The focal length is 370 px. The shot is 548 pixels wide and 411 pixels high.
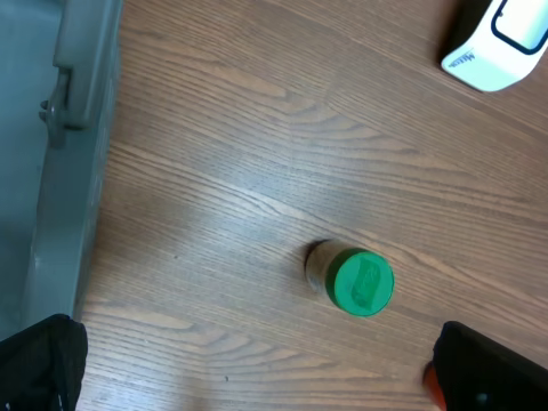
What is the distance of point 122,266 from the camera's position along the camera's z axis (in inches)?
15.32

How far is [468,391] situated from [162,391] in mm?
400

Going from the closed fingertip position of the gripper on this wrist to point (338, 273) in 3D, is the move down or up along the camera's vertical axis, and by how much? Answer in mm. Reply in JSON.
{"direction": "down", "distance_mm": 32}

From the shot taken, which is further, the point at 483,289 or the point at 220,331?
the point at 483,289

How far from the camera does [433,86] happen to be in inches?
18.73

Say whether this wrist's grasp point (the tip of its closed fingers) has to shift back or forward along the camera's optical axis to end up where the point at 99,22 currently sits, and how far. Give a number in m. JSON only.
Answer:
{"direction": "forward", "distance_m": 0.021}

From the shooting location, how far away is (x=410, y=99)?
18.44 inches

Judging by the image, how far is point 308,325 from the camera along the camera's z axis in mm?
448

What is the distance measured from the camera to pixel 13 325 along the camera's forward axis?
13.91 inches

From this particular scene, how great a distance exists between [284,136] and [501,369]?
1.228 feet

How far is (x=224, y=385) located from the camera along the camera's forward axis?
424 mm

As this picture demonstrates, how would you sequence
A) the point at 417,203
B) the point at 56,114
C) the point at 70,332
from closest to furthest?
the point at 70,332 < the point at 56,114 < the point at 417,203

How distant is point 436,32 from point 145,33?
35.4 centimetres

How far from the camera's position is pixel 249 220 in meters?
0.422

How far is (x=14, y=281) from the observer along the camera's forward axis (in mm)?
353

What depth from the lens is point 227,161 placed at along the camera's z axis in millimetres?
413

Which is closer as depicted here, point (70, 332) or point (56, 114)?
point (70, 332)

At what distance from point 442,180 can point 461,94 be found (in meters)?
0.115

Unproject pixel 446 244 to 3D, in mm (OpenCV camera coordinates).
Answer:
(225, 51, 492)

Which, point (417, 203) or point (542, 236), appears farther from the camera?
point (542, 236)

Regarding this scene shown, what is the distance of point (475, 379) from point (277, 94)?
0.383m

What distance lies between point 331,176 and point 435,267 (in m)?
0.187

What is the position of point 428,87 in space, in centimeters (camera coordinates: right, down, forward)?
(19.4, -14.9, 47.4)

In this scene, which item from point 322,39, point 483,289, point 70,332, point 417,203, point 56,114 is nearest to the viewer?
point 70,332

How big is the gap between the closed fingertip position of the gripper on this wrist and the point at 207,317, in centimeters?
34.1

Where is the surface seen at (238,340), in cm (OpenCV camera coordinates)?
(-4.2, 15.6, 42.6)

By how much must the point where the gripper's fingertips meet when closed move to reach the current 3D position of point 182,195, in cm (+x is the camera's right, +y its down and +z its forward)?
(-9.6, -4.5, 30.7)
